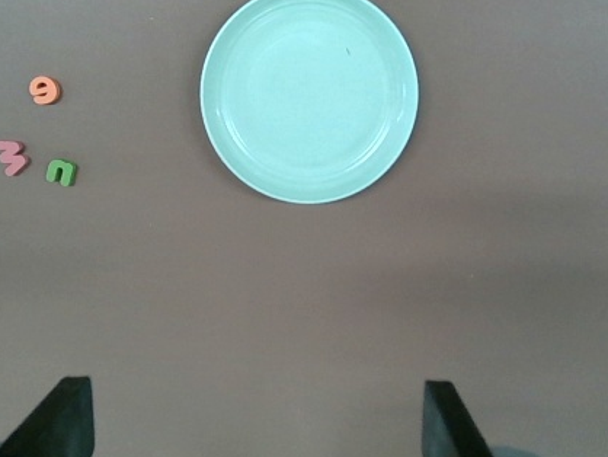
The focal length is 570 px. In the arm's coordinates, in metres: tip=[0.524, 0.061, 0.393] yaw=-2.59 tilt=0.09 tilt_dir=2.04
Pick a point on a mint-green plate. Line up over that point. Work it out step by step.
Mint-green plate: at (307, 83)
Spot straight below the gripper: (288, 168)
Offset right in the image: about 0.020 m
Offset up in the image: about 0.080 m
Image right, in the arm's axes = (cos(yaw), sin(yaw)) = (cos(-2.59), sin(-2.59)) = (-0.852, -0.524)
Image up, in the arm's axes = (-sin(yaw), cos(yaw)) = (0.524, -0.852)
Move = offset right * image right + offset up * image up = 0.020 * (-0.852, -0.524) + 0.080 * (0.524, -0.852) = (0.025, -0.079) m
Goal = tip + move = (0.524, 0.061) + (0.025, -0.079) = (0.549, -0.018) m
Distance to move = sqrt(0.025^2 + (-0.079)^2) = 0.083 m
Lined up to begin with (within 0.02 m)? 0.083 >= 0.02, so no
